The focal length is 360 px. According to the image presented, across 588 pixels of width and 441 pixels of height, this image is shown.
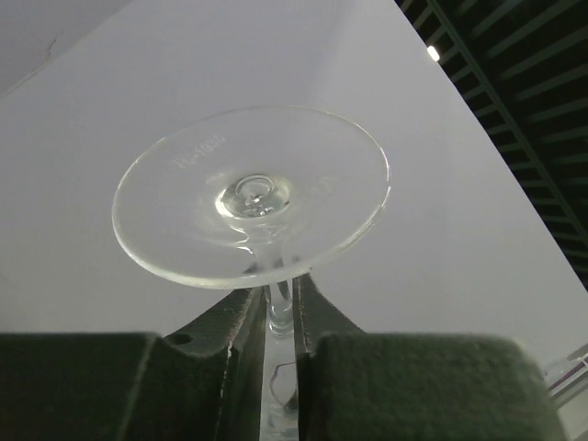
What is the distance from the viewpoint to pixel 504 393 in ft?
0.099

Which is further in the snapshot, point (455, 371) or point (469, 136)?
point (469, 136)

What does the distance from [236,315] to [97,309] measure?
68.3cm

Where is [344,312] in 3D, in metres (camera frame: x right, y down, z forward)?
(0.088, 0.161, 0.660)

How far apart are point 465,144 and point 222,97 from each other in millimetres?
440

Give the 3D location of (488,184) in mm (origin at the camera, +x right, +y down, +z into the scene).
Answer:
(347, -74, 649)

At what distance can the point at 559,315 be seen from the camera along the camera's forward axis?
67.6 cm

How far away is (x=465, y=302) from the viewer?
666mm

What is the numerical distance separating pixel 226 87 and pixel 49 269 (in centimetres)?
46.3

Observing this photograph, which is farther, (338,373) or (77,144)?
(77,144)

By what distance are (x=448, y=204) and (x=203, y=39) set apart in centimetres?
52.6

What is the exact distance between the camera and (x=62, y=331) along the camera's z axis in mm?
658

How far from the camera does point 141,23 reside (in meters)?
0.625

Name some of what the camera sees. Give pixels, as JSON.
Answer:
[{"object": "stem", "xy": [277, 311]}]

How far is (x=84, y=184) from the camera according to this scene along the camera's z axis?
0.647 m

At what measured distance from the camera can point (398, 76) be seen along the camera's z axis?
0.632 m

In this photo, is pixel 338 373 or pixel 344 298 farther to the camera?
pixel 344 298

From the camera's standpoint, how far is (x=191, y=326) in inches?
3.27
